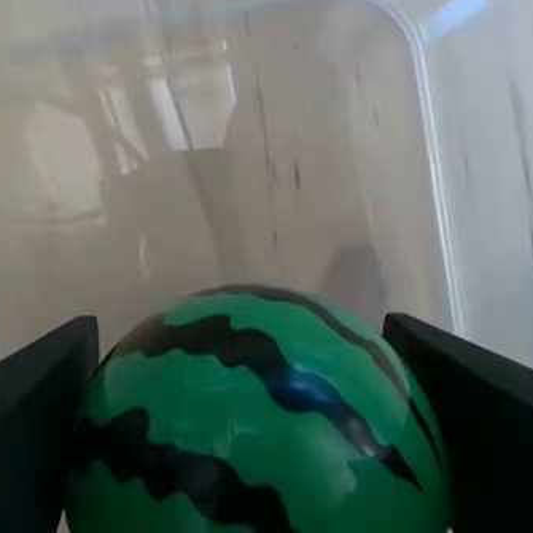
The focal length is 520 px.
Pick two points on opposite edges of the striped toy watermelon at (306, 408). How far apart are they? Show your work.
True size ≈ 5.2 cm
Opposite edges: (83, 408), (428, 408)
Size in the image = 428 − 83 = 345 px
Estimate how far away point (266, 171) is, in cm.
12.8
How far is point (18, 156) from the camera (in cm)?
12.8
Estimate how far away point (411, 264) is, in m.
0.130
